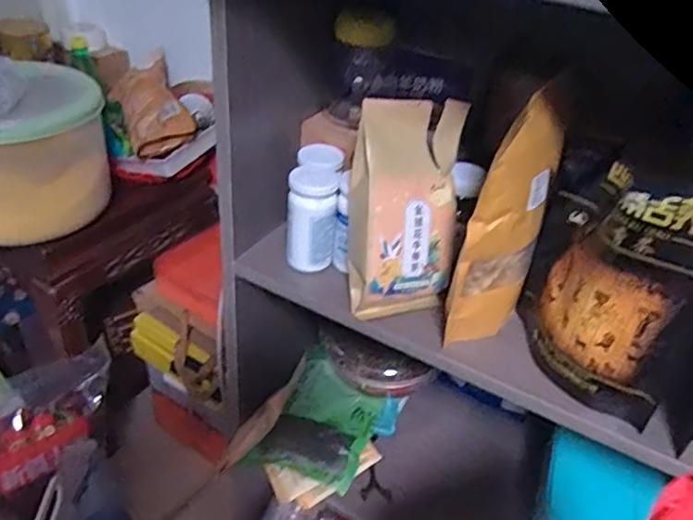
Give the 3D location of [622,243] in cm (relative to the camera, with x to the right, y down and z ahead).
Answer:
(20.3, -1.2, 42.4)

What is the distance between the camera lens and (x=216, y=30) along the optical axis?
490mm

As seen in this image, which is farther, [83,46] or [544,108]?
[83,46]

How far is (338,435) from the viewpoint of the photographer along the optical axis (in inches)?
30.62

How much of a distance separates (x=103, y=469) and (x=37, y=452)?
0.12m

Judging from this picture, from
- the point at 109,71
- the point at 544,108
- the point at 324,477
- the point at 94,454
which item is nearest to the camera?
the point at 544,108

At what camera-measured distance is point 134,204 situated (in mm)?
1045

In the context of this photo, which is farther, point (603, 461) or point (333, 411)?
point (333, 411)

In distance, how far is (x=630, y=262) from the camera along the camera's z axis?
0.43 m

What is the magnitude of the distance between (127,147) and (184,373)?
0.44m

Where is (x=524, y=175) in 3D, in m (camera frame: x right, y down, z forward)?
(0.144, -0.069, 0.465)

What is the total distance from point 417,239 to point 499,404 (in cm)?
47.7

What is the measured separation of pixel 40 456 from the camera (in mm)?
992

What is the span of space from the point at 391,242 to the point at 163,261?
71.8cm

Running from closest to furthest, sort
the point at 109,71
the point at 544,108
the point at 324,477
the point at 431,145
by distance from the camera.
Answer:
the point at 544,108, the point at 431,145, the point at 324,477, the point at 109,71

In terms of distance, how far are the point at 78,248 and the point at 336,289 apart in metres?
0.58

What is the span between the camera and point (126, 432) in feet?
4.27

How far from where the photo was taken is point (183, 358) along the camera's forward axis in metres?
1.10

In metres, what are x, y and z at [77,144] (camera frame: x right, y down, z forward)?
(-0.498, -0.214, 1.064)

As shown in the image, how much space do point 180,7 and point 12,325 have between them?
834mm

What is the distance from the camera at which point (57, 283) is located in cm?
99.8

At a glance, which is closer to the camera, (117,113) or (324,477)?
(324,477)

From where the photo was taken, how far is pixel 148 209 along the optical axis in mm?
1061
